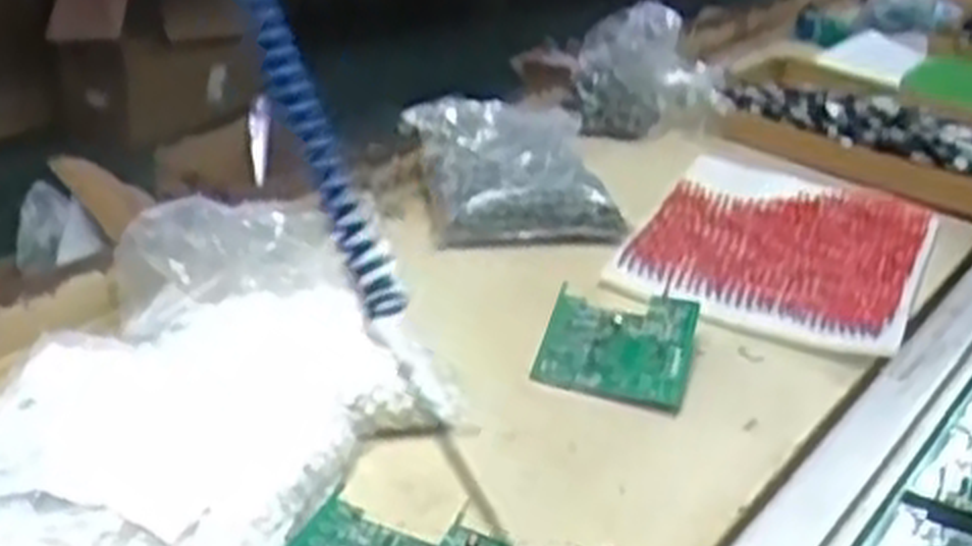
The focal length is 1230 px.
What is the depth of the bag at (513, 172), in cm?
103.6
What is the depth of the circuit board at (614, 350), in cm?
80.9
